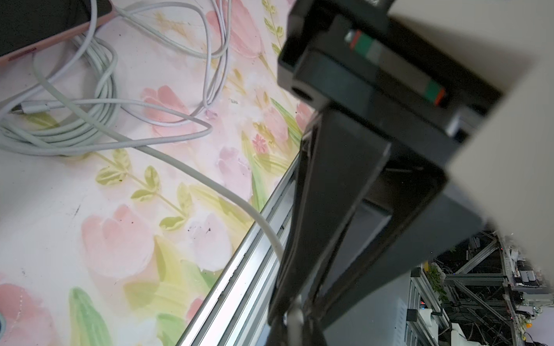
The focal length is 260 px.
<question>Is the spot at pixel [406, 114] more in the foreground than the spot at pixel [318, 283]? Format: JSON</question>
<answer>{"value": true}</answer>
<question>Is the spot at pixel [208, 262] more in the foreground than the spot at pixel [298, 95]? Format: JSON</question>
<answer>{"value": false}</answer>
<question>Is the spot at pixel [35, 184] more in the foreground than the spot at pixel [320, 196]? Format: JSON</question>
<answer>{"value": false}</answer>
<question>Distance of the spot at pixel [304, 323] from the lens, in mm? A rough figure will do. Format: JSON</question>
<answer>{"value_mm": 86}</answer>
